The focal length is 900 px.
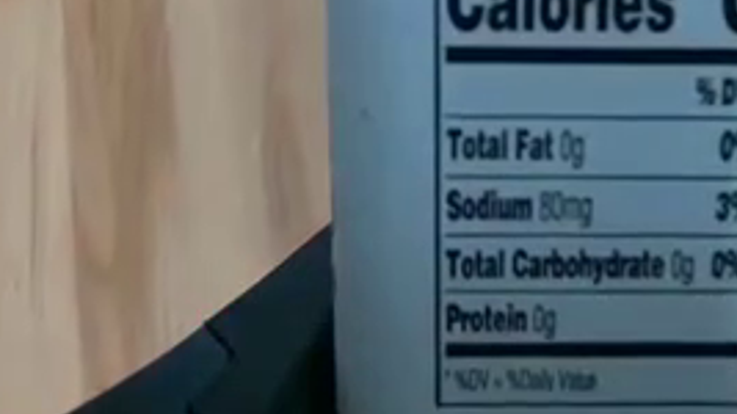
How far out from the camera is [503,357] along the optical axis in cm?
6.7

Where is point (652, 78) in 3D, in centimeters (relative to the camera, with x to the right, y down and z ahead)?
(2.0, -0.9, 5.9)

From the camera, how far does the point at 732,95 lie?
2.31 inches

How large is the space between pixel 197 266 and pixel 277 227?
0.076 feet

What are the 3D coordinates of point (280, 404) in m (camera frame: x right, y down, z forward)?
(-0.006, 0.014, 0.066)

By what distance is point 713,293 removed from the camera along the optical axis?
63 millimetres

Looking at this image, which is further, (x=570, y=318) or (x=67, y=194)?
(x=67, y=194)

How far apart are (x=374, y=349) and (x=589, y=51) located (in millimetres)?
27

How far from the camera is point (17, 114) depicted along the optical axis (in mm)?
257

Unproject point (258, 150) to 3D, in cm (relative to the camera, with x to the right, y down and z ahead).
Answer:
(-2.9, -1.6, 24.8)

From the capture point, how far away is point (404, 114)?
2.44 inches

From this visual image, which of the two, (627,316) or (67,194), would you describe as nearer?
(627,316)

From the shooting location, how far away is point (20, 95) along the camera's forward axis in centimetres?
25.8

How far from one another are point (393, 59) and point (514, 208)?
14 millimetres

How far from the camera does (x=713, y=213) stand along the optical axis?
0.06m

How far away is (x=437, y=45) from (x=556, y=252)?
1.7cm

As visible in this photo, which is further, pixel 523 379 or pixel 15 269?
pixel 15 269

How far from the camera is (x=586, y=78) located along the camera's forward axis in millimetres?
59

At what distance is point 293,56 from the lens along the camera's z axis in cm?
24.9

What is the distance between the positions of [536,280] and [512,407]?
0.01 meters
